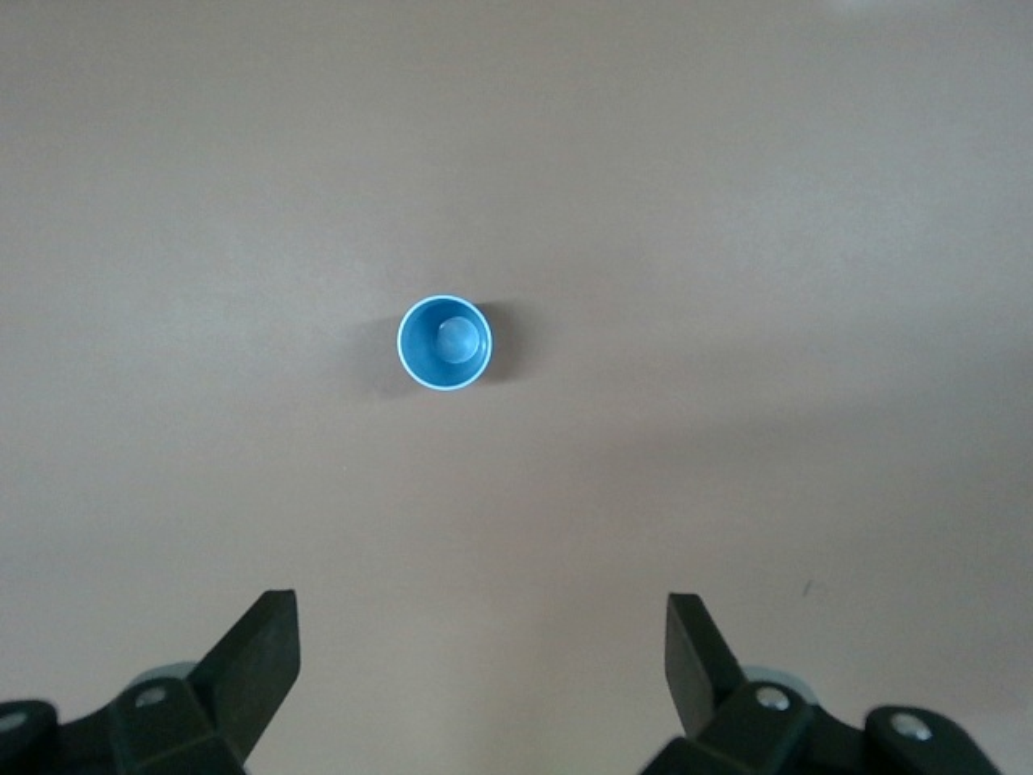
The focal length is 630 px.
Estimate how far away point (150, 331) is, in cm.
60.5
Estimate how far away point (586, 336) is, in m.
0.62
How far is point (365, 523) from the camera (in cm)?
63.1
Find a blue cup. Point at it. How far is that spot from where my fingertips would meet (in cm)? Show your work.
Where the fingertips would meet: pixel (482, 631), depth ≈ 16.4 cm
Blue cup: pixel (443, 335), depth ≈ 60.7 cm
Ahead = object depth − fingertip depth = 60.7 − 16.4 = 44.3 cm
Right of the fingertips ≈ -6.6 cm
Down from the fingertips ≈ -12.0 cm
Straight-line distance = √(ahead² + right² + down²) = √(44.3² + (-6.6)² + (-12.0)²) = 46.4 cm
